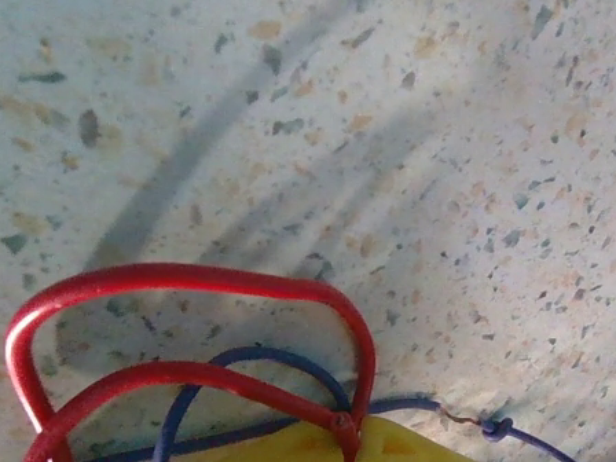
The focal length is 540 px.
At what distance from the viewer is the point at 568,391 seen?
0.408 ft

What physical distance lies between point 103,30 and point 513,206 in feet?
0.219

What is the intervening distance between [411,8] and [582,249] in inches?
2.48

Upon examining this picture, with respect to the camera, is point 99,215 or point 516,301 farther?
point 516,301

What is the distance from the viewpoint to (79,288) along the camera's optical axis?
6.0 centimetres

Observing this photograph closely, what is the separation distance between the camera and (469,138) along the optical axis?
0.259 feet

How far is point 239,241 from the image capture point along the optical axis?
7.1cm

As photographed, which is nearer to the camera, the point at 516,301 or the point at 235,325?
the point at 235,325

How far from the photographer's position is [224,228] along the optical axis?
6.9cm

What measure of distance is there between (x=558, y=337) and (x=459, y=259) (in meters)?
0.041

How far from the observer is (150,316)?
70mm

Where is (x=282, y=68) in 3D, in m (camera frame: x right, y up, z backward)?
(-0.003, 0.019, -0.063)

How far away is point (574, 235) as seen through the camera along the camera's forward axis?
99 mm

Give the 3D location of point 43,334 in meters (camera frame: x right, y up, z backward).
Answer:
(-0.032, -0.012, -0.065)

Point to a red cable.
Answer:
[178,278]

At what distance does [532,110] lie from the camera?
8.1cm

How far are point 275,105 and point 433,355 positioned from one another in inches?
2.23

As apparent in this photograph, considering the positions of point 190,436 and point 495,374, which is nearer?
point 190,436
